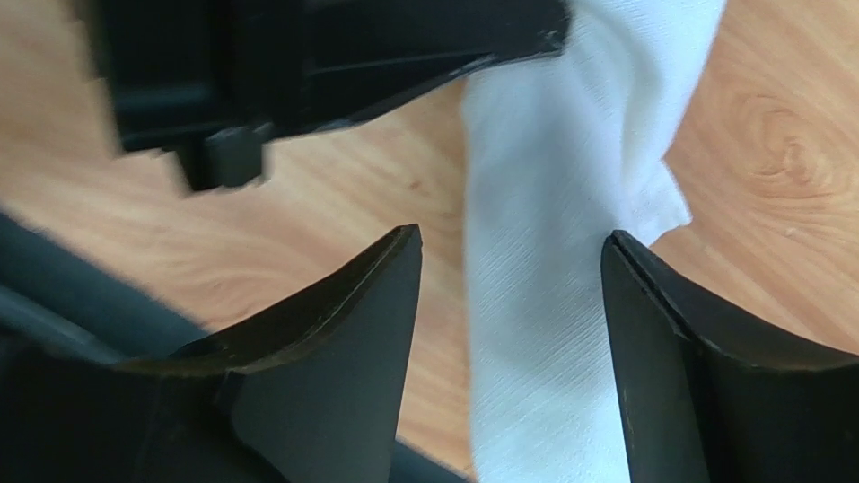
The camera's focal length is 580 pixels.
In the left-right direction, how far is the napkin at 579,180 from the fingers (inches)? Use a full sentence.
Lining my fingers up with the napkin at 579,180 takes a sideways move of 0.7 inches right.
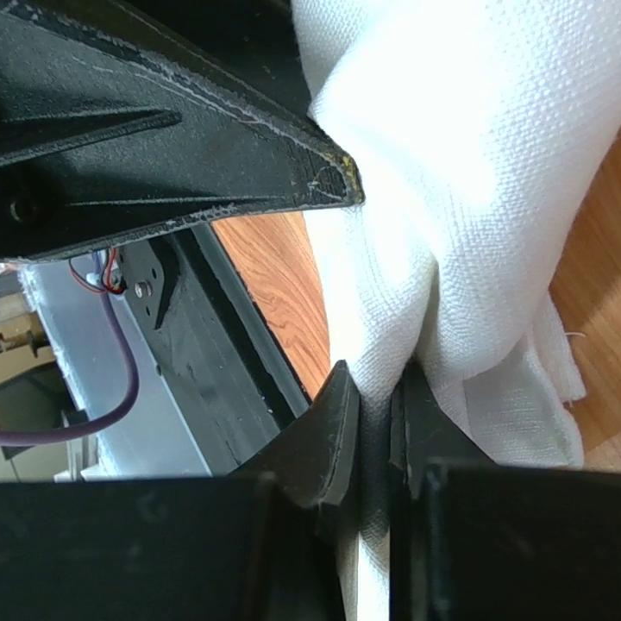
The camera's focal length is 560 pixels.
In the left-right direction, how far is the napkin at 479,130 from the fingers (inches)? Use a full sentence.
Lining my fingers up with the napkin at 479,130 takes a sideways move of 0.7 inches right.
